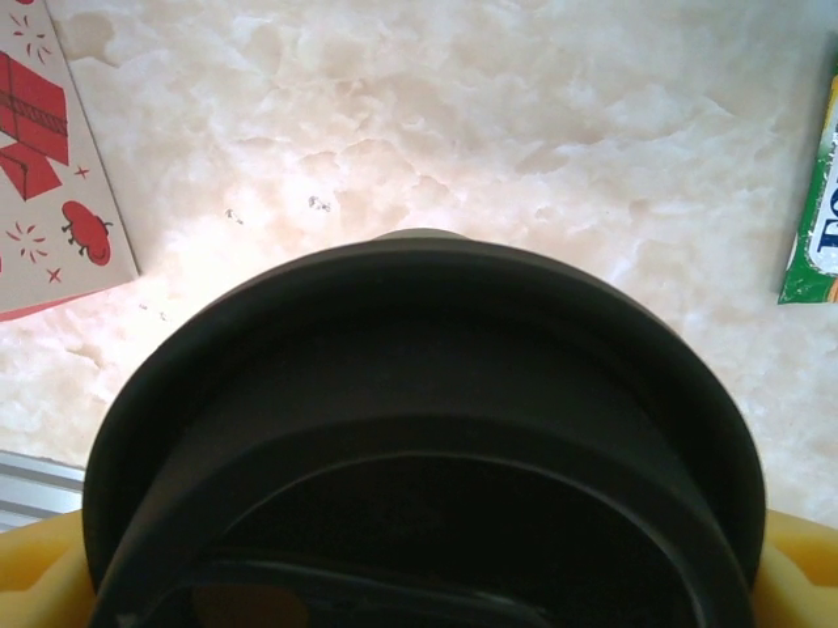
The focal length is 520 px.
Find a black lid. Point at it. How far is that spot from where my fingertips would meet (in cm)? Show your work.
Where the fingertips would meet: at (422, 514), depth ≈ 9.3 cm
Black lid: at (419, 393), depth ≈ 5.3 cm
Ahead = object depth - fingertip depth = 5.3 - 9.3 = -4.0 cm
Right of the fingertips ≈ -0.1 cm
Down from the fingertips ≈ -2.8 cm
Distance = sqrt(ahead^2 + right^2 + down^2) = sqrt((-4.0)^2 + (-0.1)^2 + (-2.8)^2) = 4.9 cm
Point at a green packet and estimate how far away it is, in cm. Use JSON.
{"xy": [812, 209], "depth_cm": 28.3}
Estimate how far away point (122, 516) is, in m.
0.07
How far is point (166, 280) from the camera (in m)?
0.32
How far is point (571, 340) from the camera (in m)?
0.07
